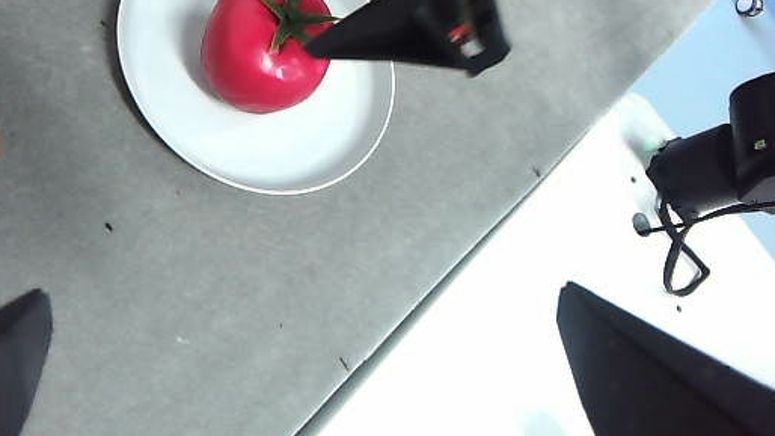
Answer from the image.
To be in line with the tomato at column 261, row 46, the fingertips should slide 26 mm left.
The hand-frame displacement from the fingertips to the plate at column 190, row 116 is 71 mm left, 61 mm down and 286 mm forward.
